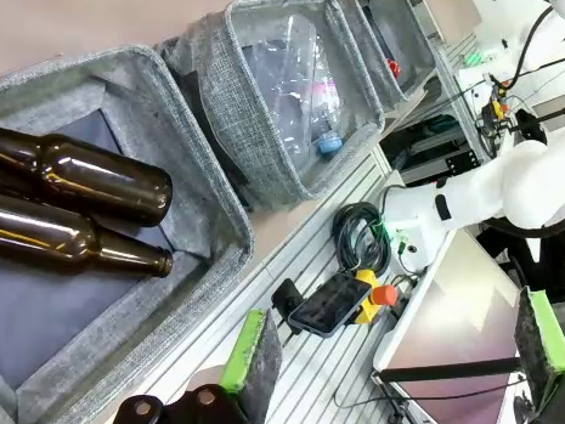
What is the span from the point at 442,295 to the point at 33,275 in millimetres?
900

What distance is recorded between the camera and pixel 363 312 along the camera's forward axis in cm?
78.2

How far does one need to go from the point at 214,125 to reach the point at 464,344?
86.1 cm

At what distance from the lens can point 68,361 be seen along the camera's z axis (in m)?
0.32

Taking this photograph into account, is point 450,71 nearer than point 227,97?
No

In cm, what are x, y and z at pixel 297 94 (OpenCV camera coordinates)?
(1.8, -15.7, 57.3)

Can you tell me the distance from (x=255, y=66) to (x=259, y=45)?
1.14 inches

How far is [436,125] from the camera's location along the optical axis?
222.4 centimetres

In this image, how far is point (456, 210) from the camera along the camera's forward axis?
34.09 inches

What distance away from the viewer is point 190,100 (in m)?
0.45

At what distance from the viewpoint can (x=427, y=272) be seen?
3.308 ft

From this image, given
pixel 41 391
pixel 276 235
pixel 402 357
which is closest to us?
pixel 41 391

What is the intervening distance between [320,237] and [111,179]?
0.54 metres

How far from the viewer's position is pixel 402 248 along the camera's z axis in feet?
3.11

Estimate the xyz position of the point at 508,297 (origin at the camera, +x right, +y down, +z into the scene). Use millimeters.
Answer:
(727, 283, 1283)

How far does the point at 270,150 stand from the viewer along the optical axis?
425mm

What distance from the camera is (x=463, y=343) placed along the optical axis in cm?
98.3

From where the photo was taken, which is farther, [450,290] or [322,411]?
[450,290]

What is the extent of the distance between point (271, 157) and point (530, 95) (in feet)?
10.04

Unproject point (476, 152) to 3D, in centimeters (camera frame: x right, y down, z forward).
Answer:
(88.0, -26.7, 185.5)

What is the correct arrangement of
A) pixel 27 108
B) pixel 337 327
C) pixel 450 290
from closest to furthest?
pixel 27 108 < pixel 337 327 < pixel 450 290

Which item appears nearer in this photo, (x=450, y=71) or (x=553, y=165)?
(x=553, y=165)

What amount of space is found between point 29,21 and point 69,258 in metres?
0.23
